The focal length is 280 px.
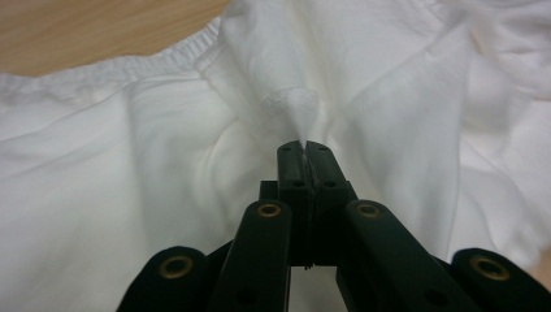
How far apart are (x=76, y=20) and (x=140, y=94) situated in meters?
0.122

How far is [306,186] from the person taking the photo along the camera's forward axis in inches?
3.25

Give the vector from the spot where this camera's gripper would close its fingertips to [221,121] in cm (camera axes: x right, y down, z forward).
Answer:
(-4.8, -3.2, 8.6)

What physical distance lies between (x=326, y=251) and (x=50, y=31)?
0.301 metres

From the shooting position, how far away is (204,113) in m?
0.201

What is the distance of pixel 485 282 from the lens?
54mm

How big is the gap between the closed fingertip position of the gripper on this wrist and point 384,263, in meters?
0.060

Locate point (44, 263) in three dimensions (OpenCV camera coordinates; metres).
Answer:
(-0.130, 0.060, 0.157)

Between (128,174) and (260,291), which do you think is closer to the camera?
(260,291)

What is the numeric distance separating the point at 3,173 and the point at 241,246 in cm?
20.5

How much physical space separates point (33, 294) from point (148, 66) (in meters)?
0.165

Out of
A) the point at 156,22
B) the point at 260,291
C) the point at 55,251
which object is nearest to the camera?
the point at 260,291

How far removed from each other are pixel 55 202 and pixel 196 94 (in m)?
0.114

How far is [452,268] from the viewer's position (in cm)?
6.0

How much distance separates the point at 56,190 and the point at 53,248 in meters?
0.037

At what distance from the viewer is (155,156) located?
185 mm

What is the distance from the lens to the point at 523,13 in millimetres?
238

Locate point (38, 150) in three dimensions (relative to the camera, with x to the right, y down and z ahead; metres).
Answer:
(-0.159, -0.004, 0.187)

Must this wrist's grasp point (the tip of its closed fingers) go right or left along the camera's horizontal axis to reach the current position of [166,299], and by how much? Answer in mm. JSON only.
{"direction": "left", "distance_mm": 29}

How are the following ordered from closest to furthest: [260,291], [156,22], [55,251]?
[260,291] < [55,251] < [156,22]

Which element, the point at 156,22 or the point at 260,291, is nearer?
the point at 260,291

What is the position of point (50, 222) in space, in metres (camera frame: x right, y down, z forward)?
(-0.136, 0.040, 0.168)

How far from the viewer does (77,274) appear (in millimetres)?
156

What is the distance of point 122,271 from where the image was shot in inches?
6.30

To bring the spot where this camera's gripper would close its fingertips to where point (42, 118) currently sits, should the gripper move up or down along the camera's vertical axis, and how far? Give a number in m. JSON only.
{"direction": "up", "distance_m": 0.034}

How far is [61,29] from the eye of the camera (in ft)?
0.812
